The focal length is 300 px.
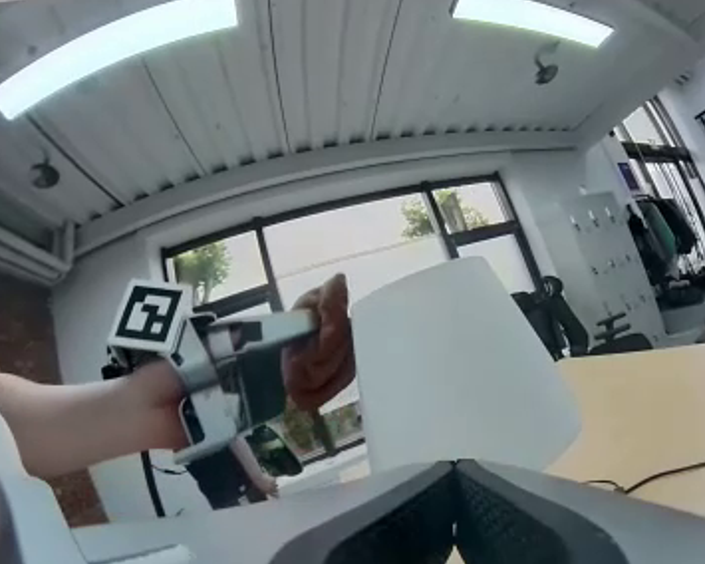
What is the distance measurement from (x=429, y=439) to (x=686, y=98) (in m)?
7.032

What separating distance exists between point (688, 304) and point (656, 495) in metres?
3.455

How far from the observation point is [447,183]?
2963mm

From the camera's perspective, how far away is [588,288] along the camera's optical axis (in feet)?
6.671

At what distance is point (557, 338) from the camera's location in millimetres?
1696

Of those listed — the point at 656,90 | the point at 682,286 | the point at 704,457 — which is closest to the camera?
the point at 704,457

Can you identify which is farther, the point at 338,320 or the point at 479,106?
the point at 479,106

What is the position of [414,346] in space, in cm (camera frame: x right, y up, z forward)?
(4.3, -4.7, 21.4)

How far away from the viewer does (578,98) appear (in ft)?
7.448

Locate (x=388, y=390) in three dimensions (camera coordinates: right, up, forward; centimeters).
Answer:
(2.4, -8.1, 21.8)

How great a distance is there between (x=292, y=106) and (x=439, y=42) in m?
1.060

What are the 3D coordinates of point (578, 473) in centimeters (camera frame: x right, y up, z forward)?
(32.8, -30.1, 31.7)

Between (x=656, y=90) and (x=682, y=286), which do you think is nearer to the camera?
(x=656, y=90)

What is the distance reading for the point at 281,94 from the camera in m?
1.922

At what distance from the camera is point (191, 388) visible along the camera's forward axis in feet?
0.781

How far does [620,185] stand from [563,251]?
1828mm

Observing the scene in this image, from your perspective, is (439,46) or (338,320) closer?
(338,320)

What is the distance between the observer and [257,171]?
2.481 metres

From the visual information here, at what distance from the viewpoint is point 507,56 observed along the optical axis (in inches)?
71.28

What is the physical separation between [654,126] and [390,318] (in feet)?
21.452

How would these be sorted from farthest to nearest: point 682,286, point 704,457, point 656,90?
point 682,286 > point 656,90 > point 704,457

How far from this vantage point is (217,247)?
8.981ft

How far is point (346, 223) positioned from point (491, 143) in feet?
5.332
